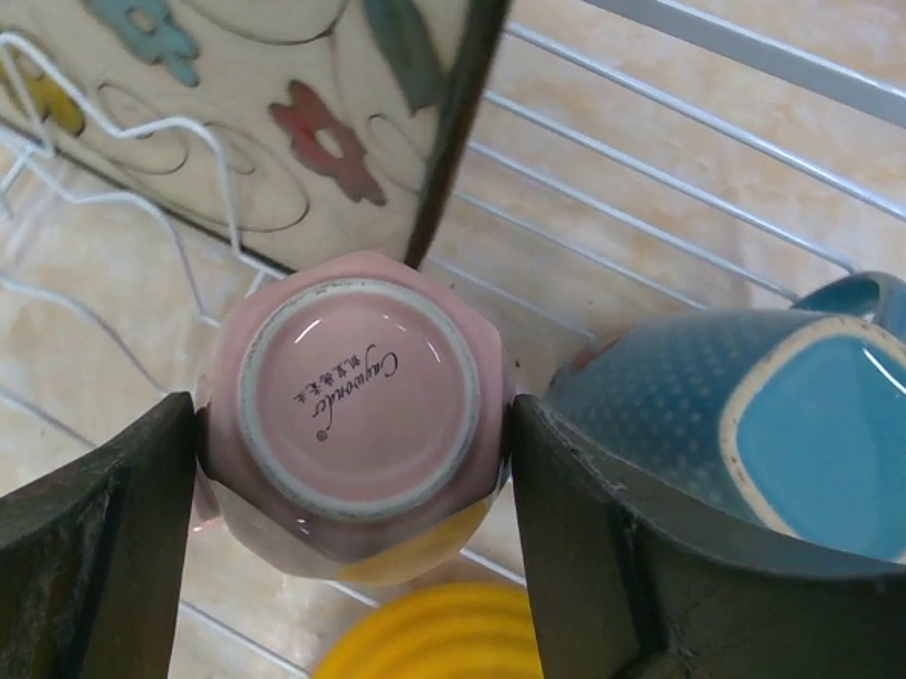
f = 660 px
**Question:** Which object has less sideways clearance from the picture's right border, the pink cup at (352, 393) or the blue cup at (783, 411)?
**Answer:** The blue cup.

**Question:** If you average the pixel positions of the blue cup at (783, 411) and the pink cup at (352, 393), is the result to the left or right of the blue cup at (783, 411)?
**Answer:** Left.

